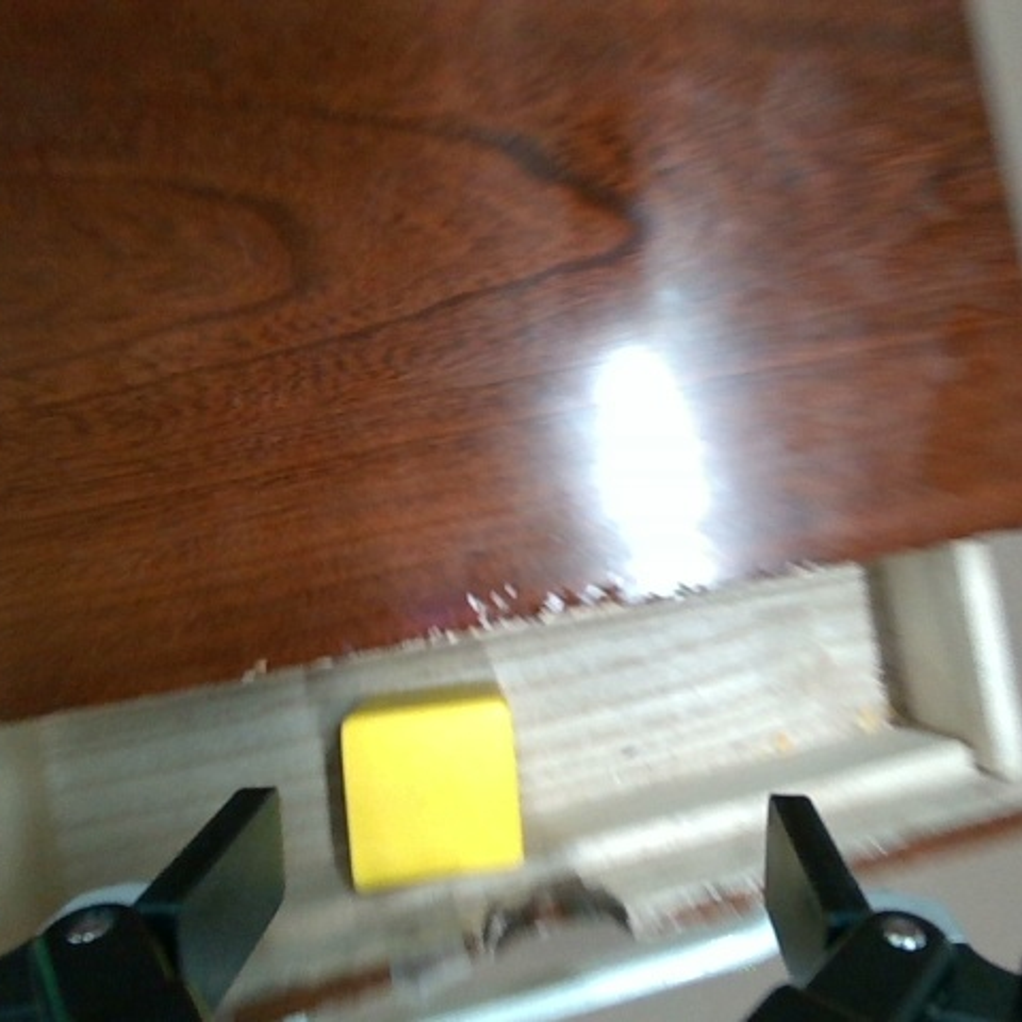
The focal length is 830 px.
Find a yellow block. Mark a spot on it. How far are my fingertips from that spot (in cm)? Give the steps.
Where the fingertips would meet: pixel (532, 814), depth ≈ 16.4 cm
Yellow block: pixel (433, 782), depth ≈ 24.8 cm
Forward = object depth - fingertip depth = 24.8 - 16.4 = 8.4 cm
Right of the fingertips ≈ -3.5 cm
Down from the fingertips ≈ 2.1 cm
Distance = sqrt(forward^2 + right^2 + down^2) = sqrt(8.4^2 + (-3.5)^2 + 2.1^2) = 9.3 cm
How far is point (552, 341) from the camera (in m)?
0.206
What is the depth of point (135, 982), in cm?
9.5
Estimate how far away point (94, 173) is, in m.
0.193
